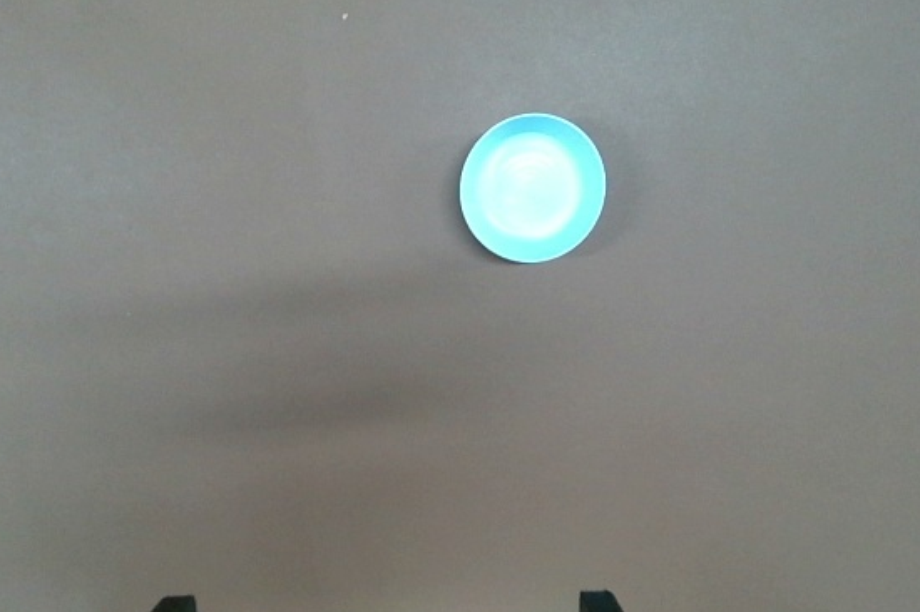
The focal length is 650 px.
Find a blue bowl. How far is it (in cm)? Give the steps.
Position in the image: (532, 188)
Opposite edges: (532, 114), (532, 263)
Size in pixels = 263 - 114 = 149 px
Actual size ~ 12.3 cm
Distance from the camera = focal length * actual size / size in pixels = 650 * 12.3 / 149 = 53.7 cm
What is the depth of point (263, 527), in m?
0.69
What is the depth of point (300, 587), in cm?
71.3
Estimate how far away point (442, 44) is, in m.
0.55
